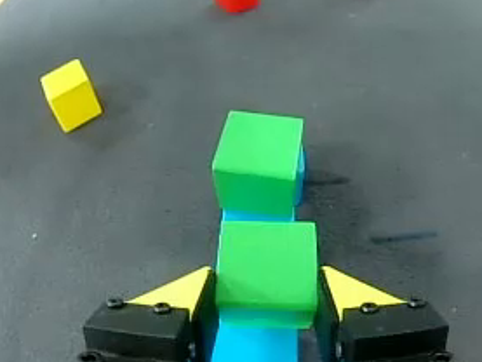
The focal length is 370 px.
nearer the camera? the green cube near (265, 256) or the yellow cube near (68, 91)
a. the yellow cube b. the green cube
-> b. the green cube
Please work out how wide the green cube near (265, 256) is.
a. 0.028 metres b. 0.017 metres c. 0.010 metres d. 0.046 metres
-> a. 0.028 metres
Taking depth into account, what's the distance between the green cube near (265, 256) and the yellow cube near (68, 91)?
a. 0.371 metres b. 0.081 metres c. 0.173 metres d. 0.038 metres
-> c. 0.173 metres
